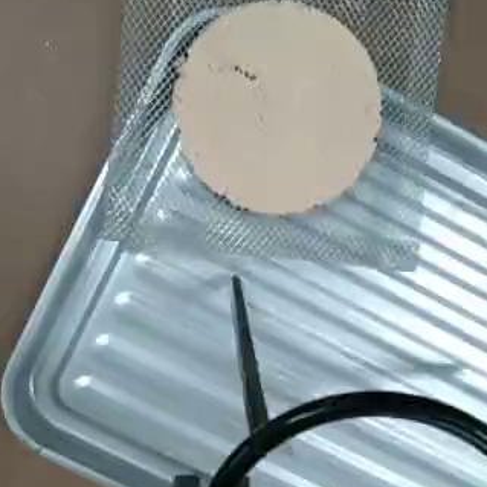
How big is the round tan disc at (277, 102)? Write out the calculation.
Real size ≈ 8.3 cm
Opposite edges: (277, 2), (277, 214)
Apparent size = 214 - 2 = 212 px
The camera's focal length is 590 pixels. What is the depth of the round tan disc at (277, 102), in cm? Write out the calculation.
Depth = focal length × real size / apparent size = 590 × 8.3 / 212 = 23.1 cm
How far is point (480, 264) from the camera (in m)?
0.258
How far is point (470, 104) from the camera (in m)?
0.253
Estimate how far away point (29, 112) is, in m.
0.242
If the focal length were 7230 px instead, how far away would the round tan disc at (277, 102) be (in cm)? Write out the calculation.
Depth = focal length × real size / apparent size = 7230 × 8.3 / 212 = 283.1 cm
